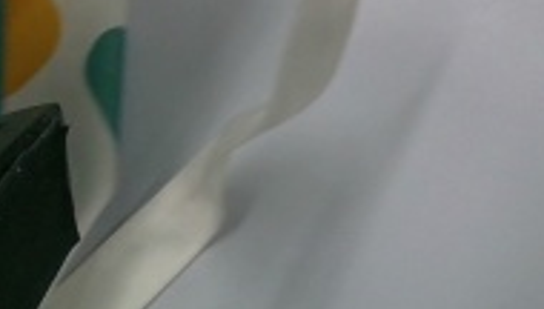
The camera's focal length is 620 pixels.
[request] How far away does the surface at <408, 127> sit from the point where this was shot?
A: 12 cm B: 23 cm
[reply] B
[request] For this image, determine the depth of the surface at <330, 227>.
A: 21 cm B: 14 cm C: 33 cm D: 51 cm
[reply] A
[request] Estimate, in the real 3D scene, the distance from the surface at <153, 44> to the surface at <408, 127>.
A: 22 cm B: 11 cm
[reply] B
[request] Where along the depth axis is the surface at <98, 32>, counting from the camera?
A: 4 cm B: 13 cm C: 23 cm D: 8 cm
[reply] C
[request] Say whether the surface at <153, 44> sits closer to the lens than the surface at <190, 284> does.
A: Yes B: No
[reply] B
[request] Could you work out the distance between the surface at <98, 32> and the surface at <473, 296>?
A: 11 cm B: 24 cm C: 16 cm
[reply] C
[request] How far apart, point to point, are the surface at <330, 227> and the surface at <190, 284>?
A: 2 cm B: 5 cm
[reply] B
